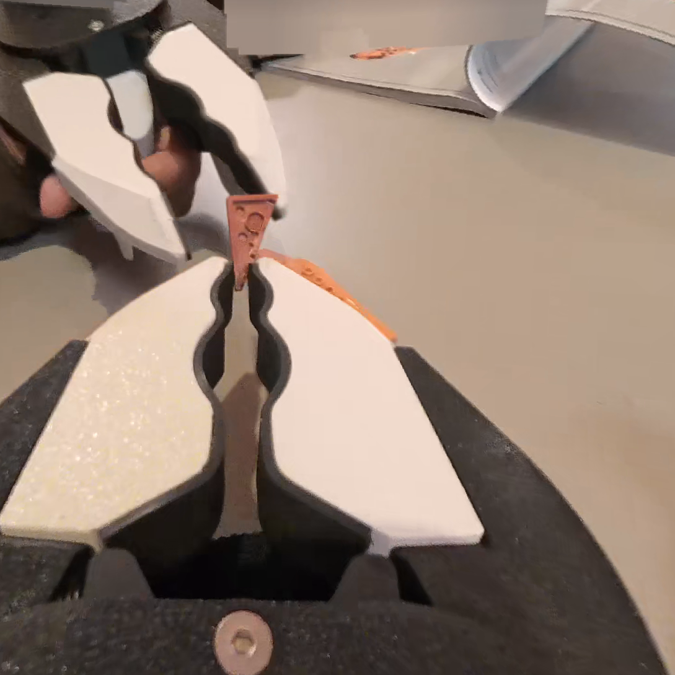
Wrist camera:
Query: From this vantage point, how far off is the brown wedge plate at (251, 226)? In inches, please. Use a full sentence.
Result: Along the camera's viewing axis, the brown wedge plate at (251, 226) is 6 inches out.
Query: Depth of the open instruction booklet at (615, 10) from the viewer? In inches, please. Use a full sentence.
Result: The depth of the open instruction booklet at (615, 10) is 9 inches.
Query: What depth would a depth sensor at the camera report for point (137, 657)? In inches, please. Use a full sentence.
Result: The depth of point (137, 657) is 2 inches.
Query: How far does point (633, 104) lie from the point of view of this shot? In inches, please. Use a full sentence.
Result: The scene depth at point (633, 104) is 11 inches.
Query: What's the camera's distance to point (587, 82)? In inches, please. Use a full sentence.
Result: The distance from the camera to point (587, 82) is 12 inches.
Query: Is it point (563, 428) or point (628, 289) that's farther from the camera? Use a full sentence.
Result: From the camera's viewpoint, the farther of point (563, 428) and point (628, 289) is point (628, 289).
